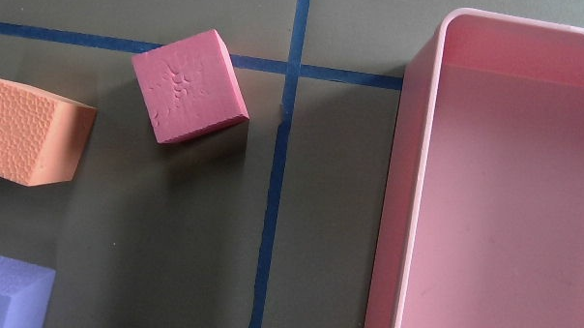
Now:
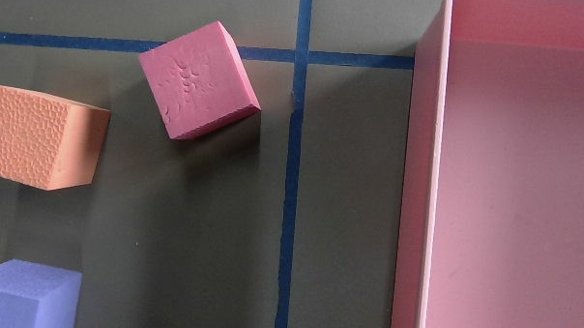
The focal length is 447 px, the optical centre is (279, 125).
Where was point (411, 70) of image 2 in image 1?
[399, 91]
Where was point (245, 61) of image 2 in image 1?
[236, 69]
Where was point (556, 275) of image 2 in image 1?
[523, 299]
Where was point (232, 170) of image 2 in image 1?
[216, 177]
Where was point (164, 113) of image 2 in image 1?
[153, 117]
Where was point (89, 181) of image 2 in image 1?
[70, 178]
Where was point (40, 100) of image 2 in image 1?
[27, 94]
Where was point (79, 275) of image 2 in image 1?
[53, 272]
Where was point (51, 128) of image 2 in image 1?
[37, 123]
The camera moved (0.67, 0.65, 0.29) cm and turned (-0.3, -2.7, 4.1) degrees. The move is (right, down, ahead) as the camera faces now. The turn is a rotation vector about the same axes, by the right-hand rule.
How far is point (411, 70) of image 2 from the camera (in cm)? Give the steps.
In image 1: (399, 91)
Lens distortion: small
Without the rotation = (399, 91) rotated by (0.3, 2.7, -4.1) degrees = (419, 79)
Disparity in y = 79 - 70 = 9 px, too small to triangulate
Depth ≈ 34.8 cm
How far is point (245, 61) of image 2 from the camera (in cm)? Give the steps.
In image 1: (236, 69)
Lens distortion: small
Without the rotation = (236, 69) rotated by (0.3, 2.7, -4.1) degrees = (253, 69)
Disparity in x = 253 - 245 = 8 px, too small to triangulate
Depth ≈ 35.6 cm
